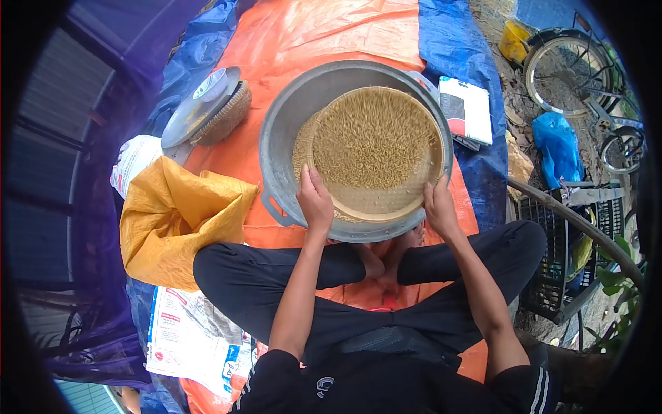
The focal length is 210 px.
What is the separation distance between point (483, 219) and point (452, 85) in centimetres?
52.3

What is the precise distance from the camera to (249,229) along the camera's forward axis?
0.73 meters

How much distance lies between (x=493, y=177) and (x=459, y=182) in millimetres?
130

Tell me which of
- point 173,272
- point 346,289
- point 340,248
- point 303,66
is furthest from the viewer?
point 303,66

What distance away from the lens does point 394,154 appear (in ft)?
1.26

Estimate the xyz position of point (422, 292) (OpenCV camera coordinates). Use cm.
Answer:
(31.5, 28.9, 62.3)

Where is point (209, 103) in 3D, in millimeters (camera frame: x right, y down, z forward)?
(-539, -462, 764)

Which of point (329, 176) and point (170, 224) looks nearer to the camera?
point (329, 176)

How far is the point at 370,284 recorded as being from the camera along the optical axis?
2.125ft

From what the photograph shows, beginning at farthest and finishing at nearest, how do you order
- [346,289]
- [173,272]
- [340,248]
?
[346,289] → [340,248] → [173,272]

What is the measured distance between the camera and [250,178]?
2.403ft

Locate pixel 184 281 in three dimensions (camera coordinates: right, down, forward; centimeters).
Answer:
(-37.2, 19.3, 42.6)

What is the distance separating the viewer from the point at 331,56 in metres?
0.74

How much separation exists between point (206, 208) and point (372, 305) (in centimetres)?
58.3

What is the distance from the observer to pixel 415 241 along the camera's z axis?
645 mm

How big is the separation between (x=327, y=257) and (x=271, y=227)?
10.68 inches

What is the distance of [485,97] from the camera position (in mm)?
585

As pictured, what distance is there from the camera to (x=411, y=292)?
2.072ft

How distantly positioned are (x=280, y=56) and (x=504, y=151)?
1011 millimetres

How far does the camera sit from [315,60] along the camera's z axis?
0.74 m

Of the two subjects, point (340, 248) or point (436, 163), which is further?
point (340, 248)

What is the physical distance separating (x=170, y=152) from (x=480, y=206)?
123.0 centimetres

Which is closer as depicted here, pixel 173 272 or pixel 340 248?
pixel 173 272
